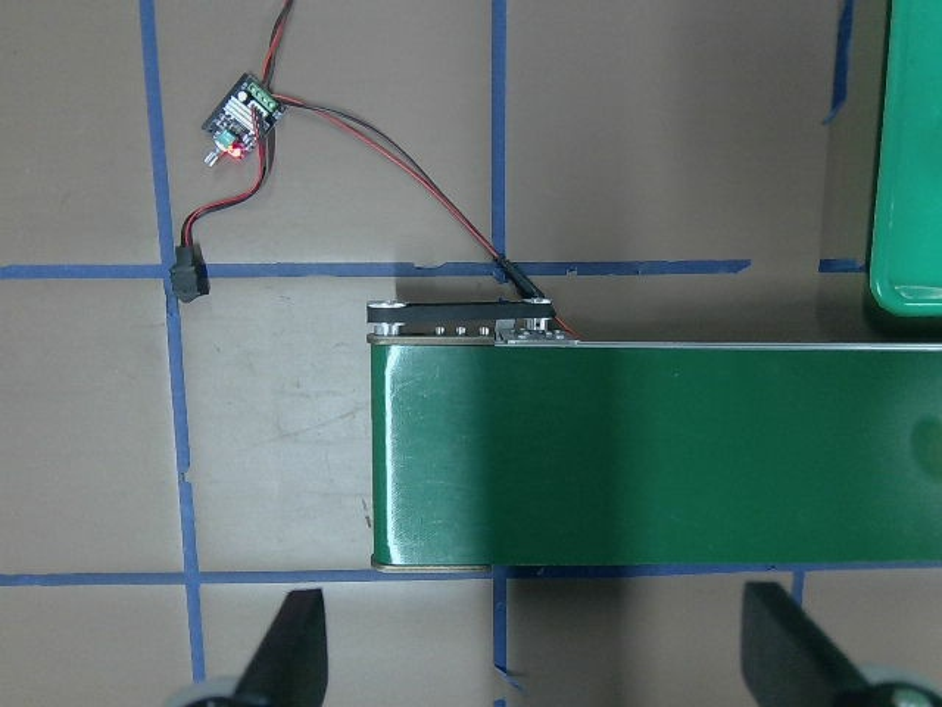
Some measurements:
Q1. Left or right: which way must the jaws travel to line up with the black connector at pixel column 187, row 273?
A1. Left

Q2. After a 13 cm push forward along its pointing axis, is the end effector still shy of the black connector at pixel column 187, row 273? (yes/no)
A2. Yes

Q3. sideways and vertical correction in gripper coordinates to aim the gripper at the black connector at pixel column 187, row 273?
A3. 21.6 cm to the left / 7.9 cm up

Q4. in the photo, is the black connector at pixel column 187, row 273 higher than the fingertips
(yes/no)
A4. Yes

